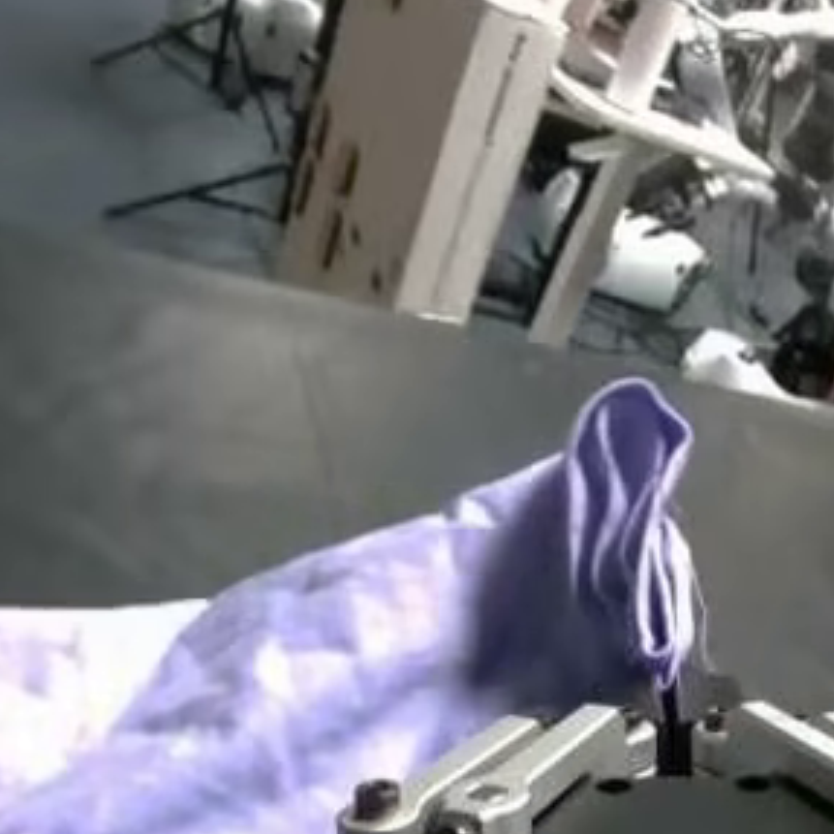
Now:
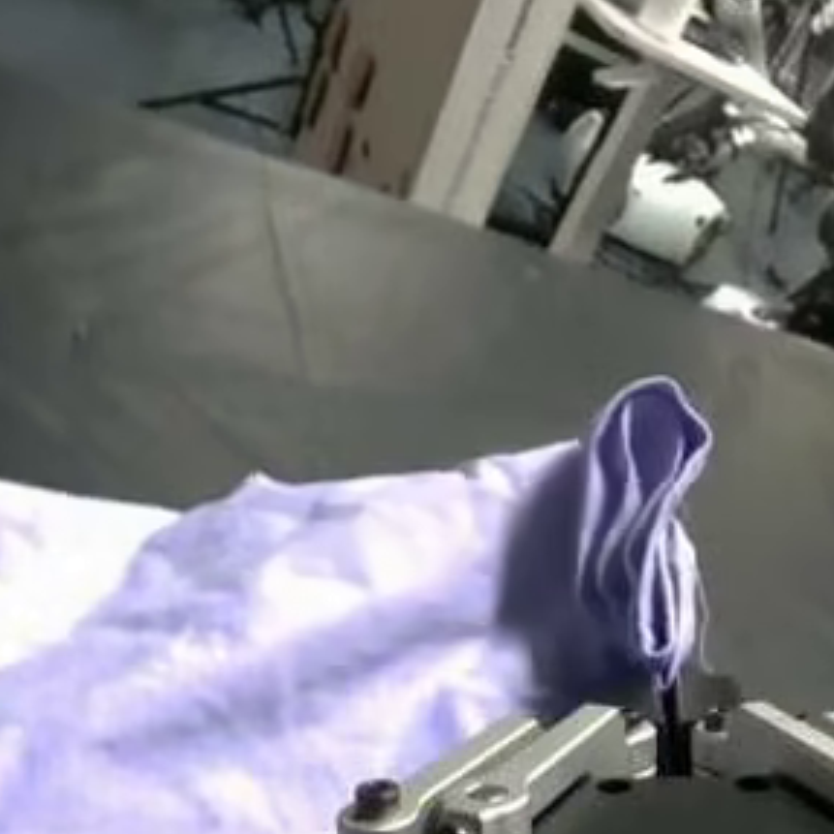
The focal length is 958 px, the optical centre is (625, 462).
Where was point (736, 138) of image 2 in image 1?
[709, 189]
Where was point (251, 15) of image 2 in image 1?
[231, 106]
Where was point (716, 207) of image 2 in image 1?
[695, 255]
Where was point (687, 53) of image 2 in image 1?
[655, 123]
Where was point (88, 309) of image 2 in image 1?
[143, 453]
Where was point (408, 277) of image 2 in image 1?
[416, 386]
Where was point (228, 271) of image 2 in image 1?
[257, 402]
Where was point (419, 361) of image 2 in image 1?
[434, 466]
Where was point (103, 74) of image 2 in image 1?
[93, 178]
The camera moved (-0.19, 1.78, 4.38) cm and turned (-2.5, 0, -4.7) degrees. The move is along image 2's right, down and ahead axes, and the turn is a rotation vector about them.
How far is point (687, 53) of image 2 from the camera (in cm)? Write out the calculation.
Same point in image 1: (655, 123)
Lens distortion: small
Corrected for the turn = (655, 123) rotated by (2.5, 0, 4.7) degrees = (685, 79)
Disparity in y = 79 - 53 = 26 px
Pixels from centre = 79 - 462 = -383 px
Depth = (focal length · move down - pixels from centre · move ahead) / disparity = (958 · 1.78 - (-383) · 4.38) / 26 = (1705.24 - (-1677.54)) / 26 = 3382.78 / 26 = 130.1 cm
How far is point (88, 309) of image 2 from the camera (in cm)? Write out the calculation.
Same point in image 1: (143, 453)
Lens distortion: small
Corrected for the turn = (143, 453) rotated by (2.5, 0, 4.7) degrees = (146, 372)
Disparity in y = 372 - 309 = 63 px
Pixels from centre = 372 - 462 = -90 px
Depth = (focal length · move down - pixels from centre · move ahead) / disparity = (958 · 1.78 - (-90) · 4.38) / 63 = (1705.24 - (-394.2)) / 63 = 2099.44 / 63 = 33.3 cm
